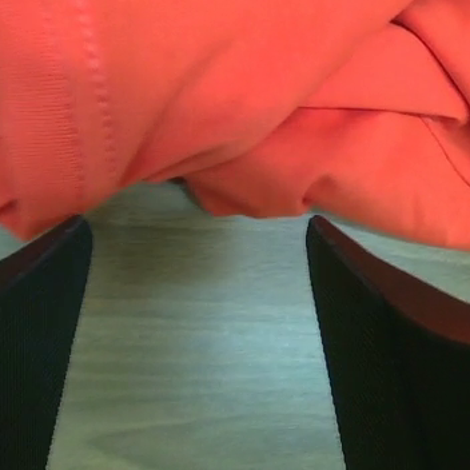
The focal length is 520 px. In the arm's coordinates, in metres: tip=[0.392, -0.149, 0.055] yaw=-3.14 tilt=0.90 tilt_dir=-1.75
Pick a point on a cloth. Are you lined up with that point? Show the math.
Cloth: at (375, 31)
Going straight down, the gripper lands at: (175, 217)
Offset right in the image ≈ 0.060 m
Offset up in the image ≈ 0.061 m
Image right, in the arm's axes = (cos(yaw), sin(yaw)) = (cos(-3.14), sin(-3.14)) = (-1.000, -0.002)
Image up, in the arm's axes = (-sin(yaw), cos(yaw)) = (0.002, -1.000)
Move = offset right × image right + offset up × image up = 0.060 × (-1.000, -0.002) + 0.061 × (0.002, -1.000) = (-0.060, -0.061) m
Target = tip + move = (0.392, -0.149) + (-0.060, -0.061) = (0.332, -0.210) m
Distance to move = √((-0.060)² + (-0.061)²) = 0.086 m
Lined up (within 0.02 m)? 0.086 ≥ 0.02, so no
